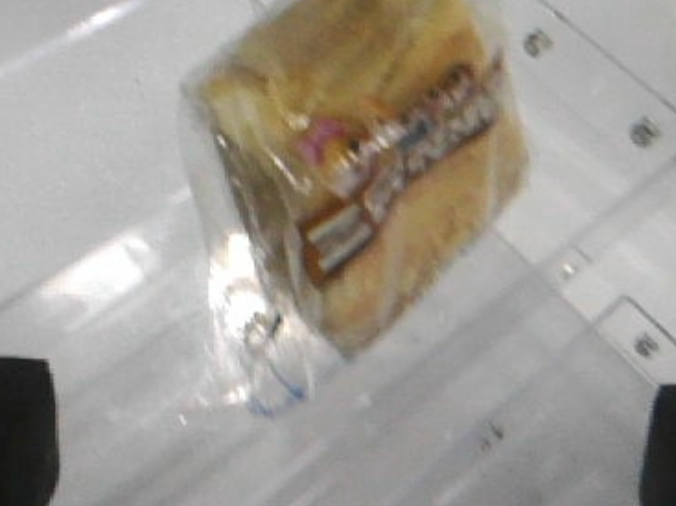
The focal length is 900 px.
Width across the bread at (x=367, y=175), please. Measure in centimetres. Round it. Answer in a sentence. Answer: It's about 6 cm across.
Compute the depth of the bread at (x=367, y=175) in camera coordinates. Measure in centimetres. Round it. Answer in a sentence. Answer: I'd say 18 cm.
